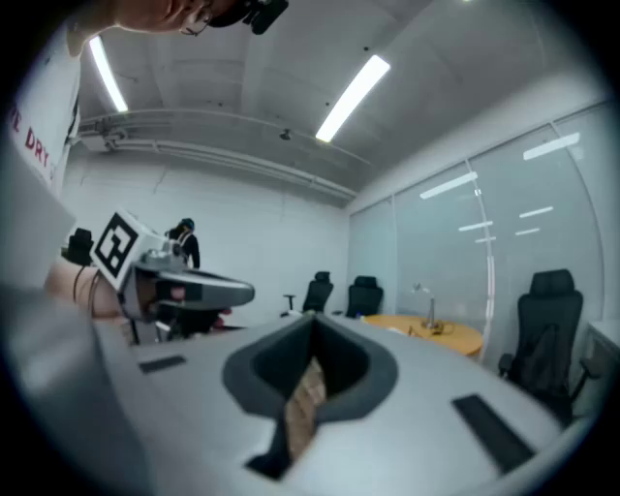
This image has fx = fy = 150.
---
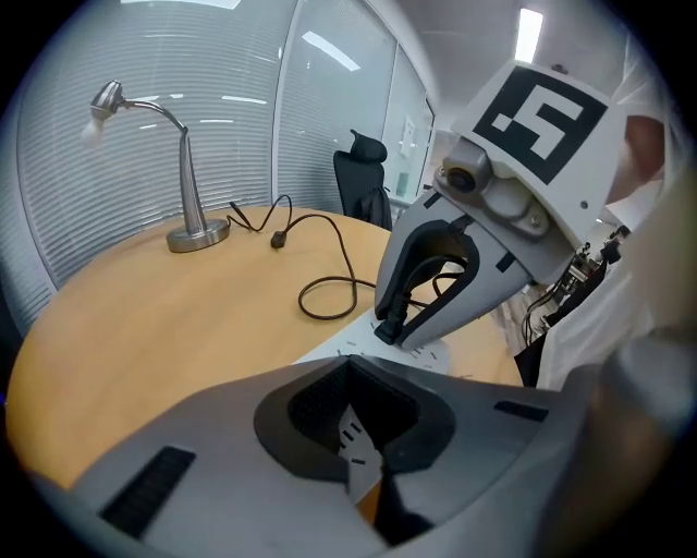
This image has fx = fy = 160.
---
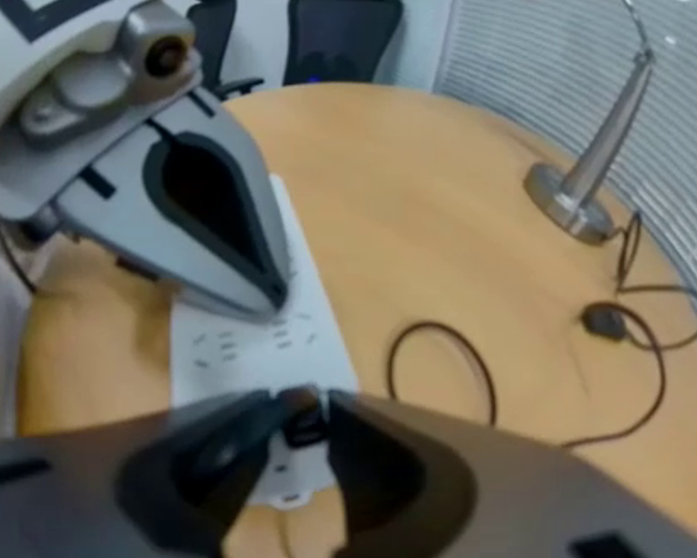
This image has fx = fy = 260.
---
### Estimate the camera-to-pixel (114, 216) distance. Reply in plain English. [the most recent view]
0.2 ft from the camera.

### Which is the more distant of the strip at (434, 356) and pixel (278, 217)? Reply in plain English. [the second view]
The more distant is pixel (278, 217).

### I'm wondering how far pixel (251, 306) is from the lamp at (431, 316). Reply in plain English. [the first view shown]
It comes to 8.1 ft.

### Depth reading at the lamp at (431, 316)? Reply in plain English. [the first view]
About 3.1 ft.

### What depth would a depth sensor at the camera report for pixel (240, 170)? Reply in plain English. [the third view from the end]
That's 8.4 ft.

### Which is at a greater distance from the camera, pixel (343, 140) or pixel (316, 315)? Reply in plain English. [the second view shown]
pixel (343, 140)

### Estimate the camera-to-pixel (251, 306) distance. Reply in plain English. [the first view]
Roughly 7.3 ft.

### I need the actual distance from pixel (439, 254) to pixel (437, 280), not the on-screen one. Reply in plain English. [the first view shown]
It's about 0.9 ft.

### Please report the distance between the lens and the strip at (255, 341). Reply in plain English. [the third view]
The strip at (255, 341) sits about 0.4 ft away.

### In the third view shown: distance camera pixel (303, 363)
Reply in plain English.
Looks like 0.4 ft.

